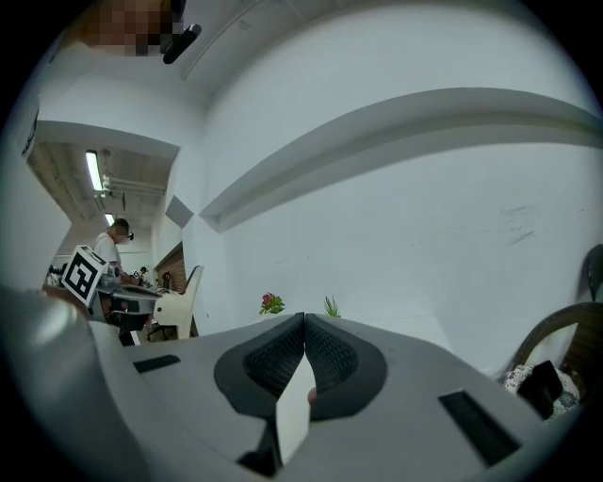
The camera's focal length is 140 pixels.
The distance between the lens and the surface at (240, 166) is 673 mm.
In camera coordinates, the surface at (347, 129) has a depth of 469 mm.
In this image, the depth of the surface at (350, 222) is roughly 559 mm.
